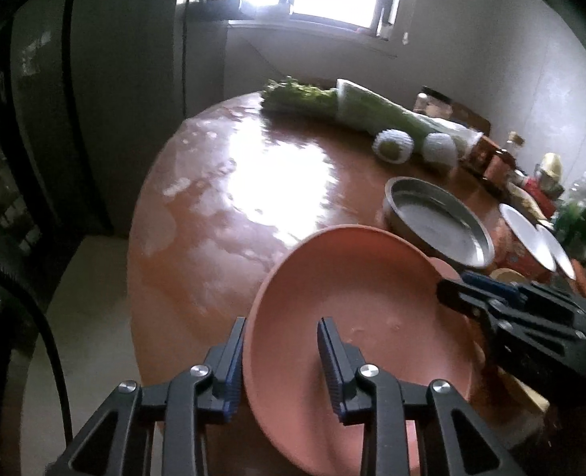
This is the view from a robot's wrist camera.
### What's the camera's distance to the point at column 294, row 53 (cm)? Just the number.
103.9

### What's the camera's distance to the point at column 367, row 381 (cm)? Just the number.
6.7

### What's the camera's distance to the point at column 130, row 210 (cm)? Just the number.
95.4

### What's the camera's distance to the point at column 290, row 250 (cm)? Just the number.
13.9

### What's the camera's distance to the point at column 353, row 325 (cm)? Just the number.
14.0

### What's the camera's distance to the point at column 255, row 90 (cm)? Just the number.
117.2

